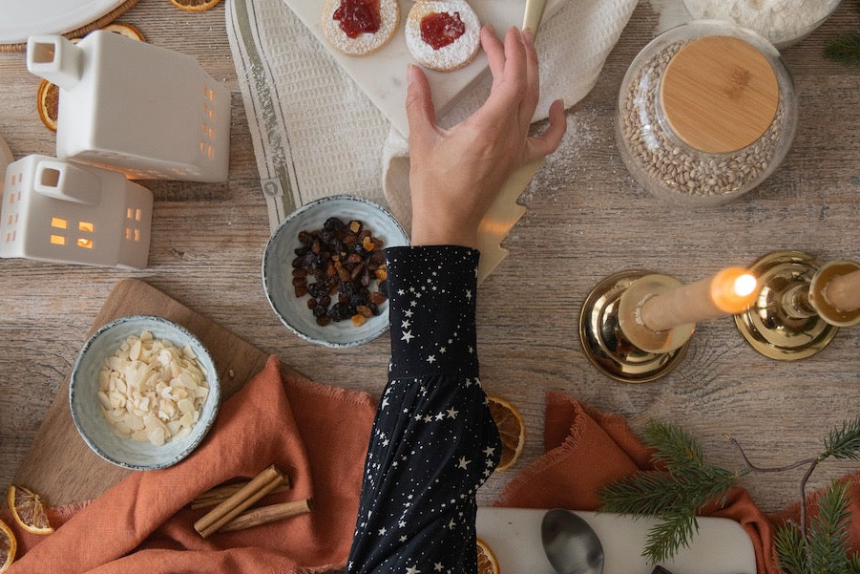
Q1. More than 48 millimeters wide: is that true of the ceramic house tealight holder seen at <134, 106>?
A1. yes

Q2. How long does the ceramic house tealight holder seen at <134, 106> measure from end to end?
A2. 14.1 centimeters

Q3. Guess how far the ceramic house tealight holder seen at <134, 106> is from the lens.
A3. 74.7 centimeters

